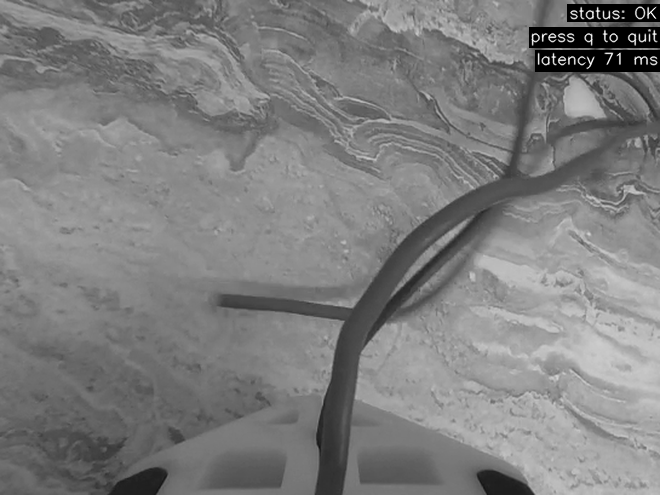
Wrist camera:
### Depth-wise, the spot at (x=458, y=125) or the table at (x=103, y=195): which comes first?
Going with the table at (x=103, y=195).

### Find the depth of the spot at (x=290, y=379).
Approximately 110 millimetres.

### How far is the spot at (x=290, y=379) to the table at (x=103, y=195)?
Close to 59 millimetres.

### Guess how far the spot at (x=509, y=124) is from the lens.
Looks like 157 millimetres.

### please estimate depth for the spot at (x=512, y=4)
Looks like 172 millimetres.

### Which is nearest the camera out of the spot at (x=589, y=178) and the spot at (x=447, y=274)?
Looks like the spot at (x=447, y=274).

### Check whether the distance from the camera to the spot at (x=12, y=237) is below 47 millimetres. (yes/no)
no

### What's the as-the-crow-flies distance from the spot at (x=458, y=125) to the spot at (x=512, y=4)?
I'd say 62 millimetres.

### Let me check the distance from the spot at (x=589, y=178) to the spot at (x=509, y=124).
Approximately 37 millimetres.

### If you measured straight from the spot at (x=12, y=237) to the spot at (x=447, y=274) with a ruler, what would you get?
They're about 106 millimetres apart.

